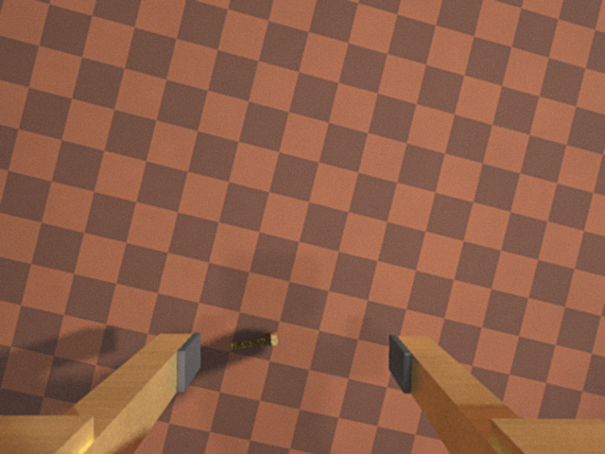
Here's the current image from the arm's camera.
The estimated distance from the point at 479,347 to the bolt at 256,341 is 0.133 m.
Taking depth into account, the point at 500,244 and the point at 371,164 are 0.092 m apart.
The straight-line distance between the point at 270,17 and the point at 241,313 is 0.170 m.
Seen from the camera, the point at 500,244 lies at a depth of 0.200 m.
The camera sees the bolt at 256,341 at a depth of 0.188 m.
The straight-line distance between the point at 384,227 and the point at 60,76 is 0.201 m.
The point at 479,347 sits 0.200 m from the camera.
